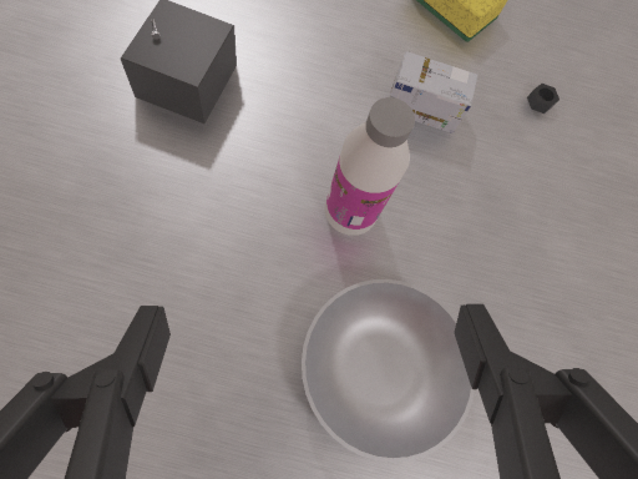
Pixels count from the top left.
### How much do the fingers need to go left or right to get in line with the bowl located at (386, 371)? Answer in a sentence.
The left/right displacement of the bowl located at (386, 371) relative to the tool tip is 2.4 inches right.

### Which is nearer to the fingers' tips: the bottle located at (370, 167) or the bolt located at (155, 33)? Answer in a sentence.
In the comparison of the bottle located at (370, 167) and the bolt located at (155, 33), the gripper's nearest is the bottle.

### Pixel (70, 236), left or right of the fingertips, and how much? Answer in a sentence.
The sideways correction needed to align the end effector with pixel (70, 236) is 8.1 inches left.

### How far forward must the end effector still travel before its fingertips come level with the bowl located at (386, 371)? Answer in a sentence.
Projected onto the approach axis, the distance from the fingertips to the bowl located at (386, 371) comes to 6.0 inches.

